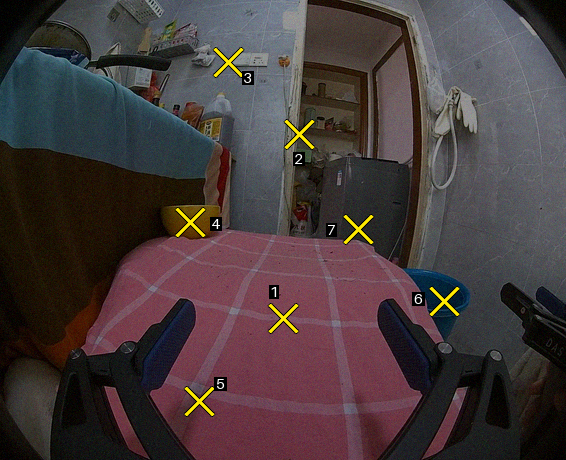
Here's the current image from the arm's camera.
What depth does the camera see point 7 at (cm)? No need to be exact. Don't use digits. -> one hundred thirty-three centimetres
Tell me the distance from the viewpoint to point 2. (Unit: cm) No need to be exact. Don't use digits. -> two hundred six centimetres
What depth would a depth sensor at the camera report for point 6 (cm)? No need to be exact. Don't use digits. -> forty-eight centimetres
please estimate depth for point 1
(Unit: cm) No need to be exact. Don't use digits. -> twenty-one centimetres
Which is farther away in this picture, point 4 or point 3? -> point 3
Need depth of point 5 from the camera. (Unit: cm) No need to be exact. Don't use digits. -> ten centimetres
